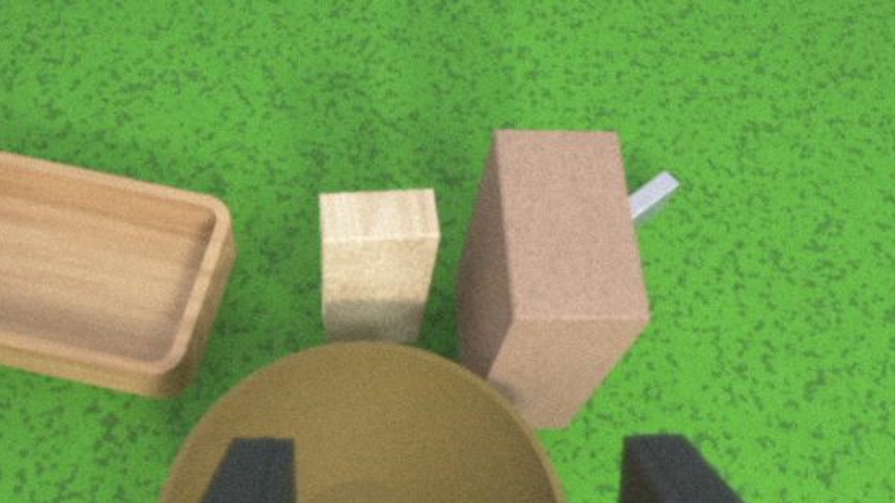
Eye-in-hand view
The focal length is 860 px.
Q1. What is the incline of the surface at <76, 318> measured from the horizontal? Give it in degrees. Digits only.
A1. 0

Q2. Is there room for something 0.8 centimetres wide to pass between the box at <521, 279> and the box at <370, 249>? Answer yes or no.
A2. yes

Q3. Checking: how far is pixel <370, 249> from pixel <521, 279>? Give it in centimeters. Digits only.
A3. 5.1

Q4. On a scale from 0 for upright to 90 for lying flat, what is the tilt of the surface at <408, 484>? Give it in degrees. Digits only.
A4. 39

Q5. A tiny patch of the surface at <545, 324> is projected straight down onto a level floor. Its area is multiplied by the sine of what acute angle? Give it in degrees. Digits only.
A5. 3

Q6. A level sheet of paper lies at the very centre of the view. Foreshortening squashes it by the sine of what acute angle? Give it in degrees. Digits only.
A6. 60

